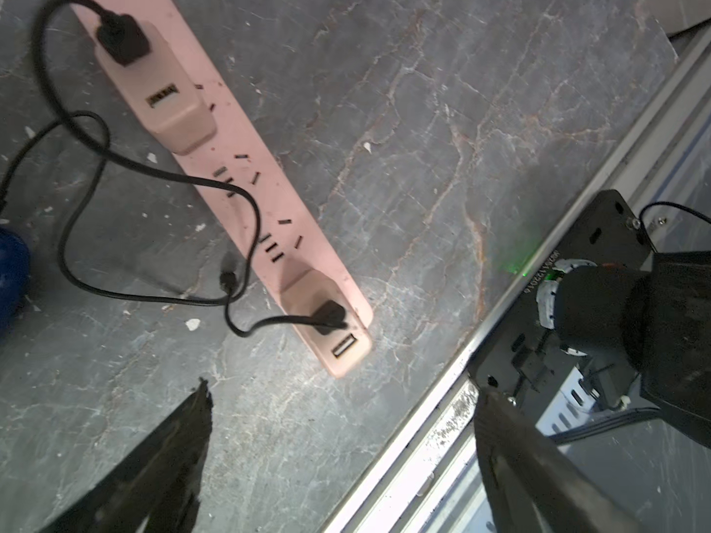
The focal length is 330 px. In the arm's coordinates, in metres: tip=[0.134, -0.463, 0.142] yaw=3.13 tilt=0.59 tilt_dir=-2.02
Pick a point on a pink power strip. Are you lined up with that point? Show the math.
Pink power strip: pixel (234, 158)
Going straight down, the gripper lands at: (310, 355)
Offset right in the image ≈ -0.035 m
Offset up in the image ≈ 0.092 m
Image right, in the arm's axes = (cos(yaw), sin(yaw)) = (cos(3.13), sin(3.13)) = (-1.000, 0.012)
Image up, in the arm's axes = (-sin(yaw), cos(yaw)) = (-0.012, -1.000)
Move = offset right × image right + offset up × image up = -0.035 × (-1.000, 0.012) + 0.092 × (-0.012, -1.000) = (0.034, -0.092) m
Target = tip + move = (0.134, -0.463) + (0.034, -0.092) = (0.168, -0.555) m
Length of the move = √(0.034² + (-0.092)²) = 0.098 m
Lined up (within 0.02 m)? 0.098 ≥ 0.02, so no
